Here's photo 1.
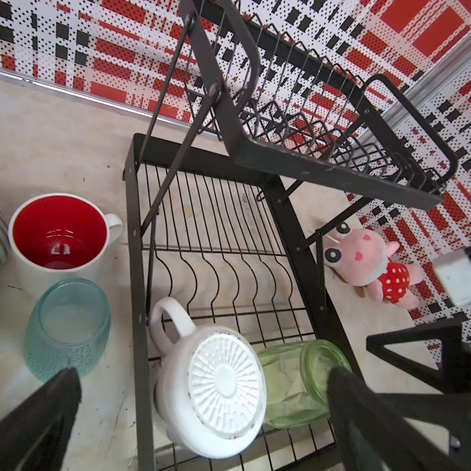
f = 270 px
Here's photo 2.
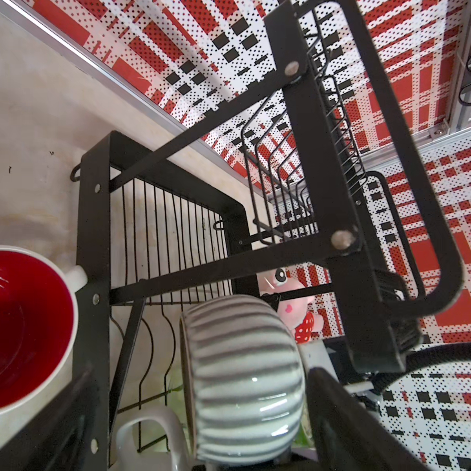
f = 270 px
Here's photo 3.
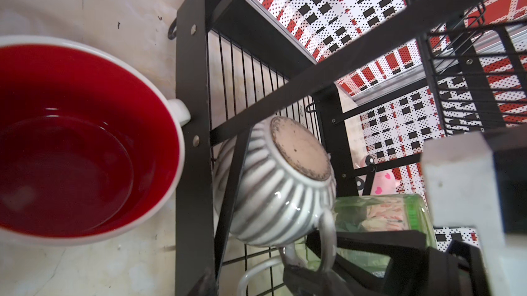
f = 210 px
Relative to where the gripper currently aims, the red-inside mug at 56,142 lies 13.5 centimetres to the left and 4.0 centimetres up.
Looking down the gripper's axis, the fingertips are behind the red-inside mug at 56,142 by 6.4 centimetres.
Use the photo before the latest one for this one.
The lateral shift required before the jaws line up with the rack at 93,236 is 9.4 centimetres to the left.
